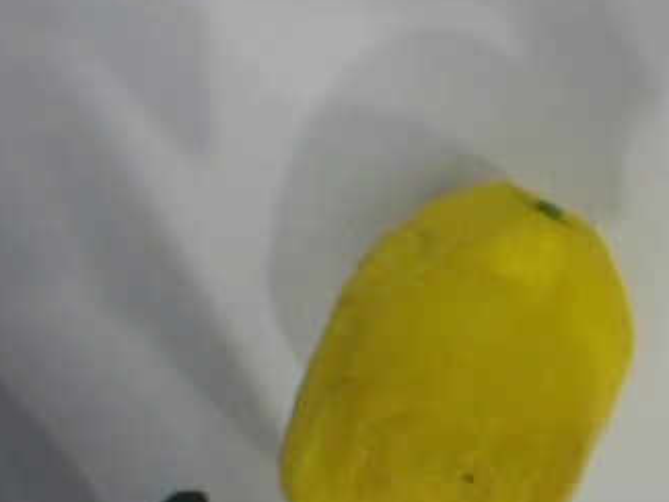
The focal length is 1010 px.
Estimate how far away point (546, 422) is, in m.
0.146
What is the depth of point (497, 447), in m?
0.142
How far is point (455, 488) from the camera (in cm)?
14.2
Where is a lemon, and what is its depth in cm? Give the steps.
Pixel: (470, 363)
Edges: (326, 331), (589, 453)
Size in the image = √((589 − 326)² + (453 − 331)²) = 290 px
True size ≈ 4.4 cm
Depth = focal length × true size / size in the image = 1010 × 4.4 / 290 = 15.3 cm
